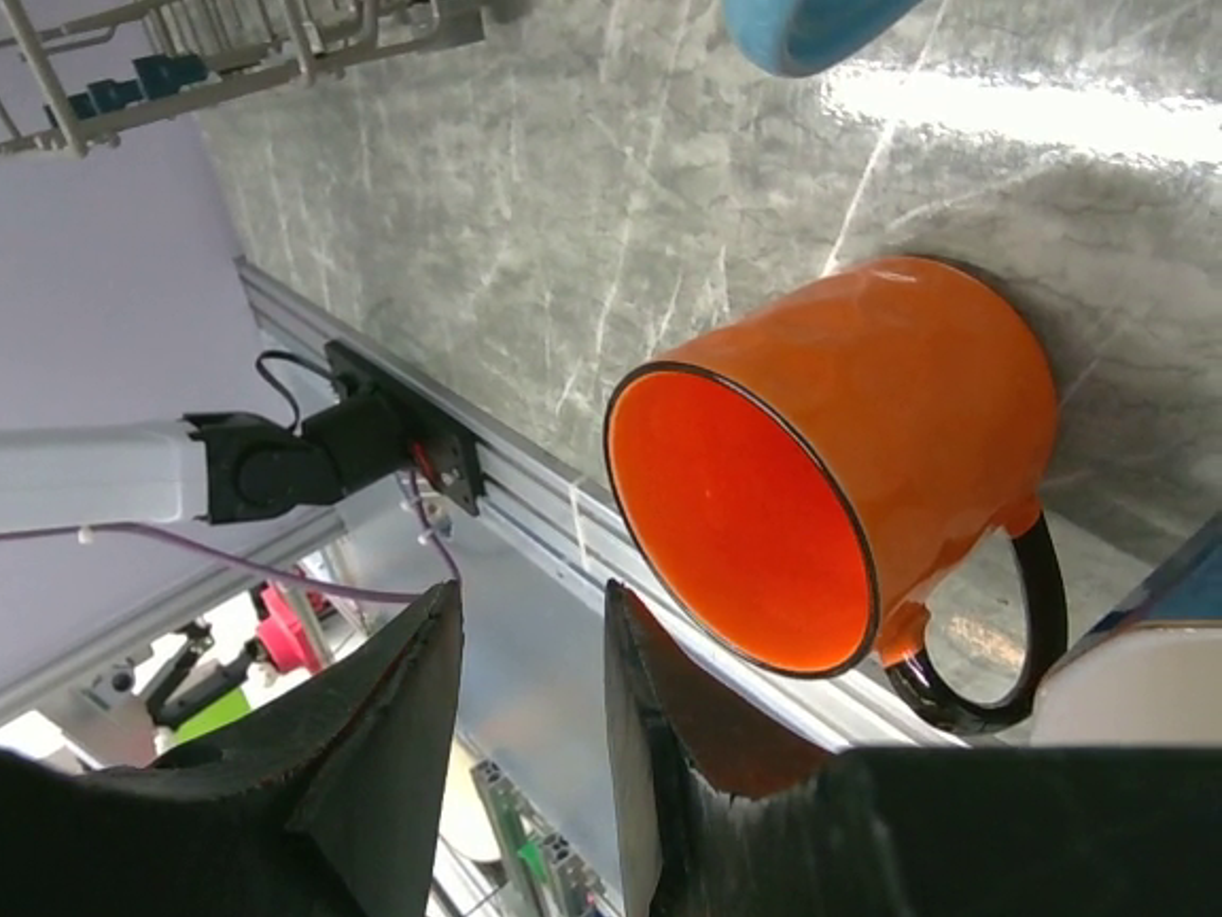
Verify: width of the orange mug at pixel (824,538) > 20 cm? Format: JSON
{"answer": false}
What distance is the orange mug at pixel (824,538) from the camera at in cm? Format: JSON
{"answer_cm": 24.8}
What distance separates the light blue mug at pixel (790,32) from the camera in cm? Format: JSON
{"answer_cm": 13.0}
